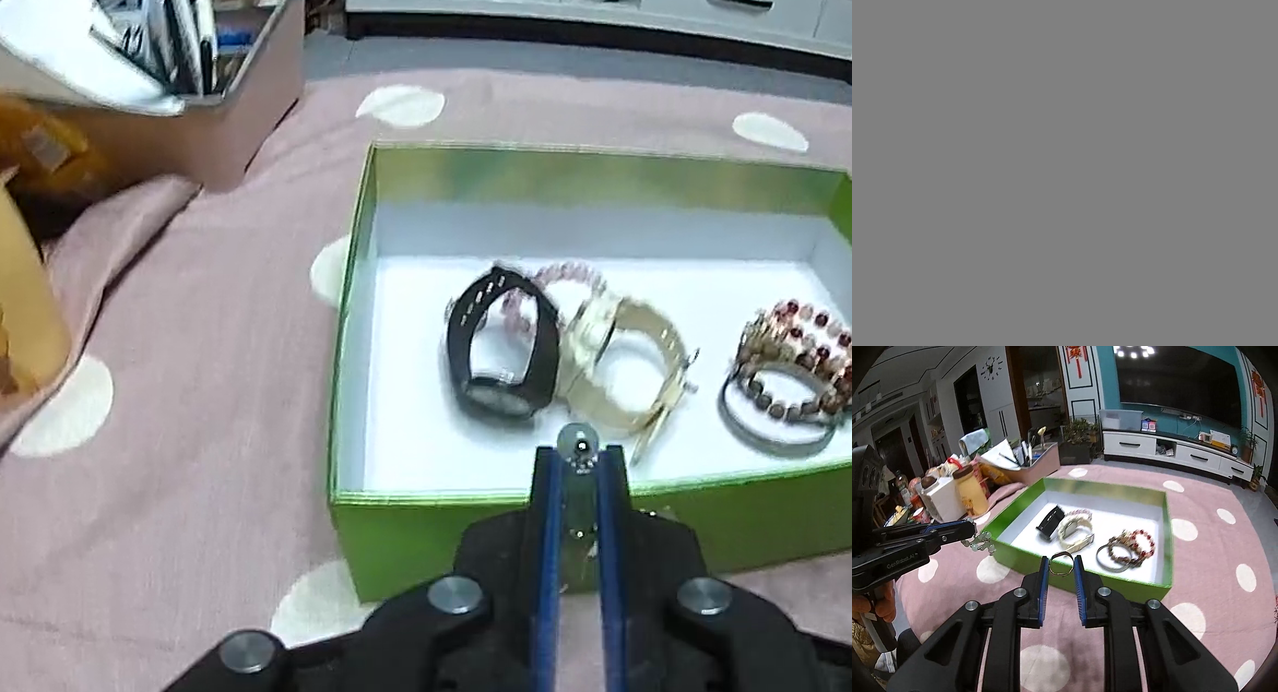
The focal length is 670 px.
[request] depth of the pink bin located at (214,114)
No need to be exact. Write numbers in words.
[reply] Three hundred ninety-three millimetres.
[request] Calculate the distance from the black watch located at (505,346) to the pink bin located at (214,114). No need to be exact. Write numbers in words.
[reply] Two hundred thirty-five millimetres.
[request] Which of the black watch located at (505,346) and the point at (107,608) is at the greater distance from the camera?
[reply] The black watch located at (505,346).
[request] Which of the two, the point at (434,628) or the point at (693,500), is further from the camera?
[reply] The point at (693,500).
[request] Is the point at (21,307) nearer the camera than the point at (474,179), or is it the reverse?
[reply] The point at (21,307).
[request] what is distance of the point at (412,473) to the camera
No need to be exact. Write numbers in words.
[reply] Two hundred seventy-seven millimetres.
